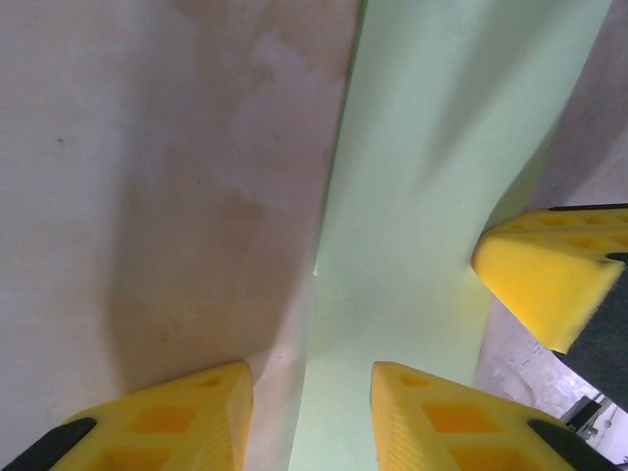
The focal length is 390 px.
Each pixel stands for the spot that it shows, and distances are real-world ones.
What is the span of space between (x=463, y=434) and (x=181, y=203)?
6.0cm

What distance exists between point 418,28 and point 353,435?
12.7 cm

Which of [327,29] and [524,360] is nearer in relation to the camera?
[327,29]

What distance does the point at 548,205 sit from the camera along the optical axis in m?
0.166

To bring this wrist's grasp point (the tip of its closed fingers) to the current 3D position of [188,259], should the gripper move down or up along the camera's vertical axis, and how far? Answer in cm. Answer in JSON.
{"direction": "up", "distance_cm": 3.0}

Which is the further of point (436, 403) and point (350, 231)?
point (350, 231)

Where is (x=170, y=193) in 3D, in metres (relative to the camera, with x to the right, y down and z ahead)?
(-0.024, -0.008, 0.066)

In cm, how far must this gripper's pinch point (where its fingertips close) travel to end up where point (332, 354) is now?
1.8

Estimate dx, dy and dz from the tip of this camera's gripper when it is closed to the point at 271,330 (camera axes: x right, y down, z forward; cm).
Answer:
(-0.9, -1.2, -0.1)

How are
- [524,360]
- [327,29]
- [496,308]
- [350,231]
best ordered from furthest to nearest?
[524,360] > [496,308] > [350,231] > [327,29]

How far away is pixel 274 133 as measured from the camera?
7.4cm

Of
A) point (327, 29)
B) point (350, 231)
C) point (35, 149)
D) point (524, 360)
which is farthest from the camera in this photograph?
point (524, 360)

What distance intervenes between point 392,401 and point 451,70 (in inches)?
3.19

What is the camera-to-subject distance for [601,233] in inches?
4.83

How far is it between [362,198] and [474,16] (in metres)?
0.054

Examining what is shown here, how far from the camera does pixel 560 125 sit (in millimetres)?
146

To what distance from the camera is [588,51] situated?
139 mm

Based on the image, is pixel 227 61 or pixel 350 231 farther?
pixel 350 231

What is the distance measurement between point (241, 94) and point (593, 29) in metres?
0.140

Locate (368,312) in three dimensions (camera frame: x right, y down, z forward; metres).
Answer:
(0.018, 0.022, 0.114)

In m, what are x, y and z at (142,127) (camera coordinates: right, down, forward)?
(-0.026, -0.017, 0.060)

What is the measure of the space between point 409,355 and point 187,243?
0.098 metres

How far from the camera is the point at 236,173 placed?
0.073 m

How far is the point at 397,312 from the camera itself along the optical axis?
12.4cm

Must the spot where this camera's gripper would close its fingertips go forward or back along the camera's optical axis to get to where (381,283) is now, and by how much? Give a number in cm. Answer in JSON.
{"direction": "forward", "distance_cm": 1.9}

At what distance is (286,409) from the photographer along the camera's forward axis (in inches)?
4.21

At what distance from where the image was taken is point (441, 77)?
0.097 m
